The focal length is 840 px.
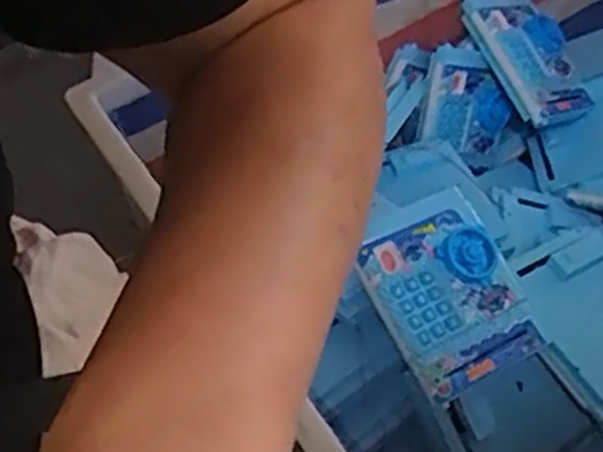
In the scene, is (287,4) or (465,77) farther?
(465,77)

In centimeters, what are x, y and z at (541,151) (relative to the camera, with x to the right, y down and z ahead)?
(28.3, -8.8, 97.9)

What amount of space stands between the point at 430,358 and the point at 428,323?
2.9 cm

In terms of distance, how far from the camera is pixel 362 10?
1.039 ft

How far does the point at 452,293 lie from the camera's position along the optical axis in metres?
0.701

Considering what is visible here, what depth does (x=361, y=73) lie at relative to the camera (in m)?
0.309

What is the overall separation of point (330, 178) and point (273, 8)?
0.067 m

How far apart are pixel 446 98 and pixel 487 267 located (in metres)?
0.260

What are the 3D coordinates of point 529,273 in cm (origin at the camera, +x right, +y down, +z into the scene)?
(21.0, 4.4, 76.5)

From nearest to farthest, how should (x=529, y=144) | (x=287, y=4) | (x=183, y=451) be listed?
(x=183, y=451) < (x=287, y=4) < (x=529, y=144)

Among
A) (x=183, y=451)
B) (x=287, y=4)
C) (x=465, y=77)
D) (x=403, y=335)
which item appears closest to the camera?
(x=183, y=451)

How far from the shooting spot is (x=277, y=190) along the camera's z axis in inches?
10.05

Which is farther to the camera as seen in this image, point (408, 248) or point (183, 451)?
point (408, 248)

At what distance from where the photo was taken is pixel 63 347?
38.9cm

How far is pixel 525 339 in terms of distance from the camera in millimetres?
707

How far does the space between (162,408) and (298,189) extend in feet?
0.286

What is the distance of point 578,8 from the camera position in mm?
1288

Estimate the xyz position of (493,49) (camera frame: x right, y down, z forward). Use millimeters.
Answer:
(210, -194, 914)

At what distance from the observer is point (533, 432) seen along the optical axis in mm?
742

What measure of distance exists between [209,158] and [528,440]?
1.873ft

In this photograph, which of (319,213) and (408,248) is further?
(408,248)

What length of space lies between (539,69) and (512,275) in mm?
285

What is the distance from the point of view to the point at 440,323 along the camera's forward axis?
2.258ft
